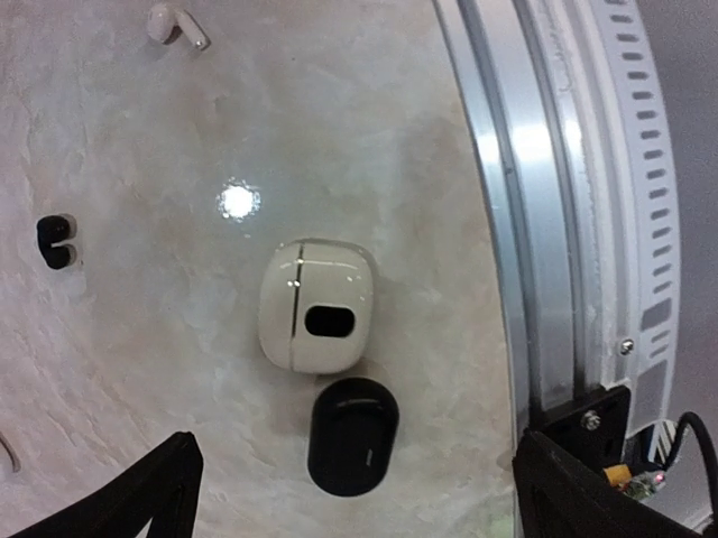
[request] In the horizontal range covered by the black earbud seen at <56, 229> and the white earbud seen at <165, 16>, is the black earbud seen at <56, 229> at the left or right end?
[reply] Left
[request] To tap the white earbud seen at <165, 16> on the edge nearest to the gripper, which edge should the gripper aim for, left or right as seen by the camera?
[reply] Right
